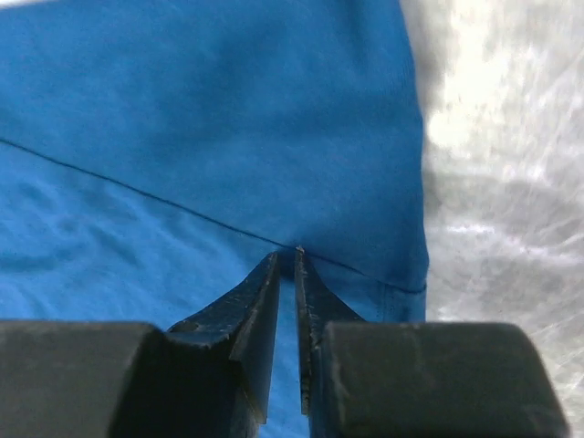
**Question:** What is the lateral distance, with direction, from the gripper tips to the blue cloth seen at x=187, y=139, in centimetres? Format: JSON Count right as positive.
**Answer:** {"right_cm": -3.9}

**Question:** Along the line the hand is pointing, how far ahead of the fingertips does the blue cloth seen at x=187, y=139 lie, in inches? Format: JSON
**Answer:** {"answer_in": 1.3}

